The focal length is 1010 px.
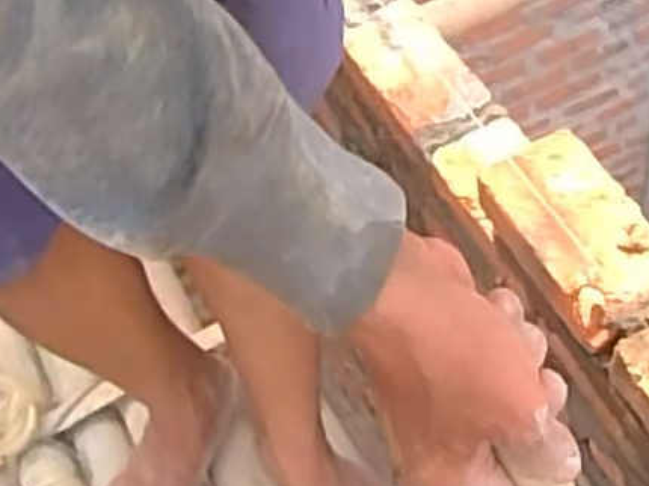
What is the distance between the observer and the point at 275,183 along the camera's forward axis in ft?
1.188

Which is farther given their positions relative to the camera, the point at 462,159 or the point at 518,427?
the point at 462,159

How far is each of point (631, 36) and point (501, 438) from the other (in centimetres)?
223.2

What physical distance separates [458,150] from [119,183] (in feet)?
1.710

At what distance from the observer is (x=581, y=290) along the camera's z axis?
665 mm

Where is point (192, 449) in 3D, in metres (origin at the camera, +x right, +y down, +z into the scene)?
(-0.130, 0.205, 1.018)

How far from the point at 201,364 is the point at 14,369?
302mm

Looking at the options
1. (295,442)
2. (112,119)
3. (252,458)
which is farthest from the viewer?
(252,458)

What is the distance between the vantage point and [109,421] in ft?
3.759

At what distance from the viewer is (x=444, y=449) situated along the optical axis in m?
0.399

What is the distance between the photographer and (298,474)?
943 millimetres

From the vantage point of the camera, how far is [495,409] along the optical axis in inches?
14.89

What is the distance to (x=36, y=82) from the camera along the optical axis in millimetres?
337

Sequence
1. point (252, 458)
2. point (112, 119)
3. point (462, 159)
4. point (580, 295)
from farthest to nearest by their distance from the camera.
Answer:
point (252, 458), point (462, 159), point (580, 295), point (112, 119)

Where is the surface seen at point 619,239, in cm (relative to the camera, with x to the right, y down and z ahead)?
(20.4, -0.4, 68.5)

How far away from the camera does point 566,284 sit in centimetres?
67.3

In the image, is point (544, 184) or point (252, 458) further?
point (252, 458)

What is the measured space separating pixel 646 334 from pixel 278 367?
382 mm

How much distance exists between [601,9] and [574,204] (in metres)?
1.750

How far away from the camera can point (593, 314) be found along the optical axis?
656 millimetres

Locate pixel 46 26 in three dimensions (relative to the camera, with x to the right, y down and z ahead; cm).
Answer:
(-8.2, -6.4, 32.9)

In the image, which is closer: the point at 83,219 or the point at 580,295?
the point at 83,219
